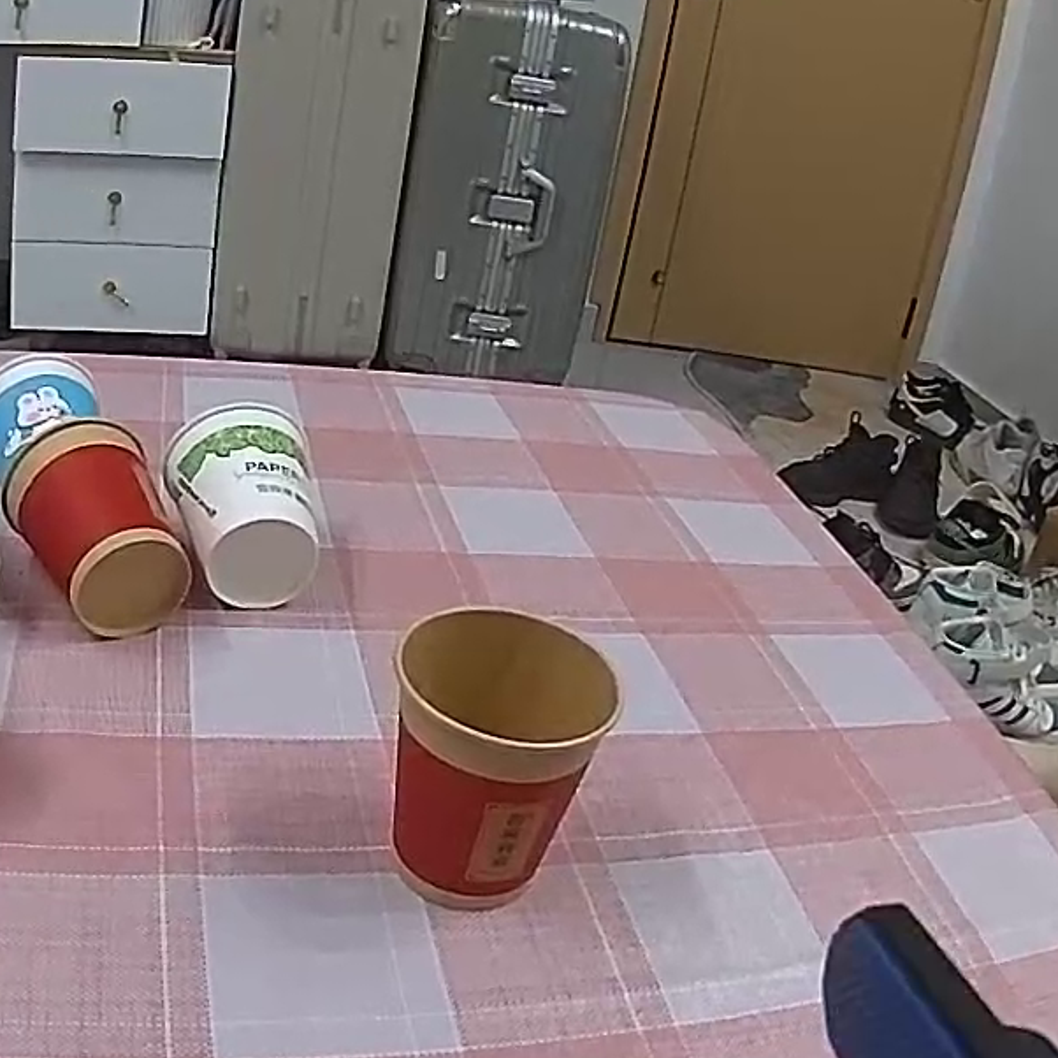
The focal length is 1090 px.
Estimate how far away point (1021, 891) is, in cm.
39.8
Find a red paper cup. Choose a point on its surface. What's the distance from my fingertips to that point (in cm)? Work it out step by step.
Where the fingertips would meet: at (372, 887), depth ≈ 13.1 cm
Red paper cup: at (505, 698), depth ≈ 37.9 cm
Ahead = object depth - fingertip depth = 37.9 - 13.1 = 24.8 cm
Right of the fingertips ≈ 4.6 cm
Down from the fingertips ≈ -0.2 cm
Total distance = sqrt(ahead^2 + right^2 + down^2) = sqrt(24.8^2 + 4.6^2 + (-0.2)^2) = 25.2 cm
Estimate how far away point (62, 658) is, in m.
0.454
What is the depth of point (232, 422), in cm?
51.9
